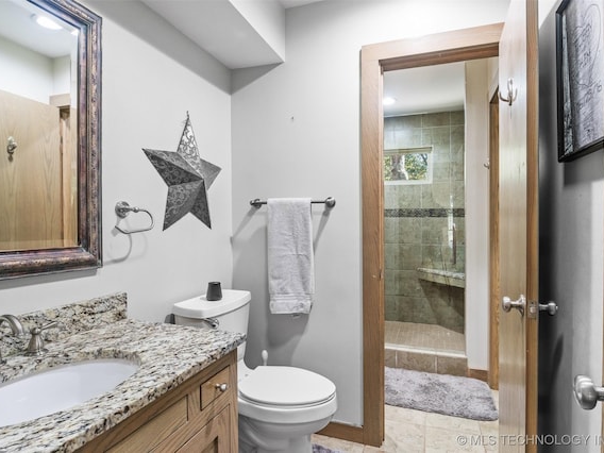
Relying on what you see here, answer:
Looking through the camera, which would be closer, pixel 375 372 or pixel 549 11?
pixel 549 11

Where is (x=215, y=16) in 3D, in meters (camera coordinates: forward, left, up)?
(1.59, 0.40, 0.97)

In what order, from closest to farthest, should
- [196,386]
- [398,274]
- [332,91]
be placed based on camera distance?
[196,386] < [332,91] < [398,274]

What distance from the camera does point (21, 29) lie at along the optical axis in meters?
1.09

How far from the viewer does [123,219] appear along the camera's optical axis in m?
1.42

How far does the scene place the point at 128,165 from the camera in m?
1.43

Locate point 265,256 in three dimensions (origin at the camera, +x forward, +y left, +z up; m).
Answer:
(2.07, 0.22, -0.18)

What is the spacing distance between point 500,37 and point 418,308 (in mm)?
2837

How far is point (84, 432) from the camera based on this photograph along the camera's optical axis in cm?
63

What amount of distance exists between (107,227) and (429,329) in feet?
10.4

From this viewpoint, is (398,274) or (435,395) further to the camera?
(398,274)

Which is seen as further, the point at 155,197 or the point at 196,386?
the point at 155,197

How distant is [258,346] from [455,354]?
1.57m

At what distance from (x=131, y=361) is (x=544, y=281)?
1420mm

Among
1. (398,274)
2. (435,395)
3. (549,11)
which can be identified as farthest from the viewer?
(398,274)

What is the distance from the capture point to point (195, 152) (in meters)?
1.81

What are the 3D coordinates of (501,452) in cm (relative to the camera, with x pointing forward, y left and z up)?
(143, -84, -96)

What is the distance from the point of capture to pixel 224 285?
6.81 feet

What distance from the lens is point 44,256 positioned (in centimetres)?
112

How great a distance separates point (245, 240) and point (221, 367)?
3.63 feet

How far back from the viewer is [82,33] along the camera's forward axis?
1242 millimetres

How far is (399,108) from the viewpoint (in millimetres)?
3654

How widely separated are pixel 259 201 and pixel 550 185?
1.42 m
